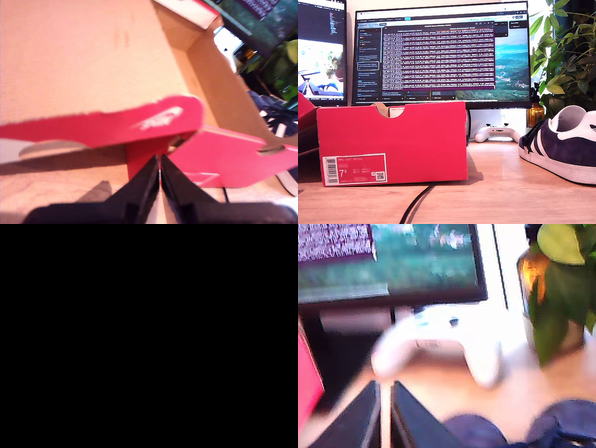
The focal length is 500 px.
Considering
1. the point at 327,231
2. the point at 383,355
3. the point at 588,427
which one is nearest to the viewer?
the point at 588,427

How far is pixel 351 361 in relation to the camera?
0.637 meters

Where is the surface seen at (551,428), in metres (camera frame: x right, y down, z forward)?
(0.074, 0.066, 0.382)

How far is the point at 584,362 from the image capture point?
0.558 m

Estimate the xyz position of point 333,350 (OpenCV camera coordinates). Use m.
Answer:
(-0.154, 0.020, 0.669)

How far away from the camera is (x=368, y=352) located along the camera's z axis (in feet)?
2.128

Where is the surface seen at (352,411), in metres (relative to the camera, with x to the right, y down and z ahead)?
(-0.021, 0.017, 0.110)

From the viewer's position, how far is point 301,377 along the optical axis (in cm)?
51.9

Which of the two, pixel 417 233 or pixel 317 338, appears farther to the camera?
pixel 317 338

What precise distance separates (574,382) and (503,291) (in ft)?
0.604

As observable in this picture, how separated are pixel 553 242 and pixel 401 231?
0.447 ft

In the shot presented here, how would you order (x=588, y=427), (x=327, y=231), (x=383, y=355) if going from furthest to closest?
(x=383, y=355), (x=327, y=231), (x=588, y=427)

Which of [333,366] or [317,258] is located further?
[333,366]

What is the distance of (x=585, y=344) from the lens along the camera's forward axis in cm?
58.7

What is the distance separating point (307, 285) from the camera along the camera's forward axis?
20.19 inches

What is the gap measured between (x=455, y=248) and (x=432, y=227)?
0.028m

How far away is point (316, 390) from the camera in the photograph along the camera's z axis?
55.3 cm

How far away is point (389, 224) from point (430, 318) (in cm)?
17.2

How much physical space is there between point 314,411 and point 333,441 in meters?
0.484

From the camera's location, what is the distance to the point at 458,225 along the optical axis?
17.50 inches

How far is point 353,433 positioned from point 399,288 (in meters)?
0.394

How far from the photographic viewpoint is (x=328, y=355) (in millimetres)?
659

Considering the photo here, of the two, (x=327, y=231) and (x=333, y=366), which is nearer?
(x=327, y=231)
